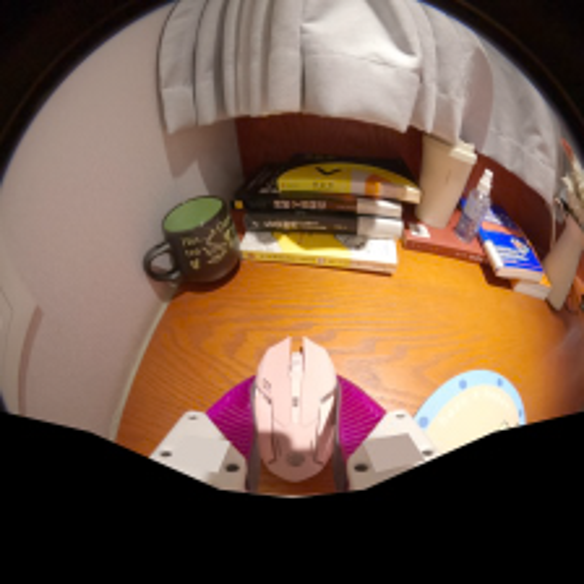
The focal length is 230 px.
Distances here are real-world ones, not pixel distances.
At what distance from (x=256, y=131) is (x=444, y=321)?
1.477 ft

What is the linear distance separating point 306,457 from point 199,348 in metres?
0.180

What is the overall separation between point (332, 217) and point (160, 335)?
0.268 meters

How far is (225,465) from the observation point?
0.064 metres

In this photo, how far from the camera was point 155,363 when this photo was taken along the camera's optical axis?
8.82 inches

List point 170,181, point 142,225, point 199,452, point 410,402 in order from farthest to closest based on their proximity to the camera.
point 170,181 → point 142,225 → point 410,402 → point 199,452

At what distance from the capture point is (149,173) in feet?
0.655

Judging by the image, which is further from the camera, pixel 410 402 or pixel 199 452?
pixel 410 402

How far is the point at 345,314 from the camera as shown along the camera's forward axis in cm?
25.5

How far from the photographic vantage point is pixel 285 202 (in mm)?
295

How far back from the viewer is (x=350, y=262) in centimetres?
28.2

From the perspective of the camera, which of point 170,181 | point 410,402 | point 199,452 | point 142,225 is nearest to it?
point 199,452

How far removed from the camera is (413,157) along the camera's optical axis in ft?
1.106

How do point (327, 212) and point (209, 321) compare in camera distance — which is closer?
point (209, 321)

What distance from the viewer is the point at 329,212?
11.34 inches

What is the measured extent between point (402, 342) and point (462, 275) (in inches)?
6.87

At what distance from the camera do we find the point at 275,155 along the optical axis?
0.396 meters

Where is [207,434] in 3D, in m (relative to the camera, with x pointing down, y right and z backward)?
(0.063, -0.038, -0.081)

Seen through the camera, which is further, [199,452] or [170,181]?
[170,181]

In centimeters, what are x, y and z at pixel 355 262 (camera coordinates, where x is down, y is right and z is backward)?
(-3.7, 8.0, -28.0)

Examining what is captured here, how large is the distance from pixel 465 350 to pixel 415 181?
24.7 centimetres

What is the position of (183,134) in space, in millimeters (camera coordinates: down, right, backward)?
(-216, -150, -230)

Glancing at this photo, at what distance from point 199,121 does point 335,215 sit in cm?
23.1
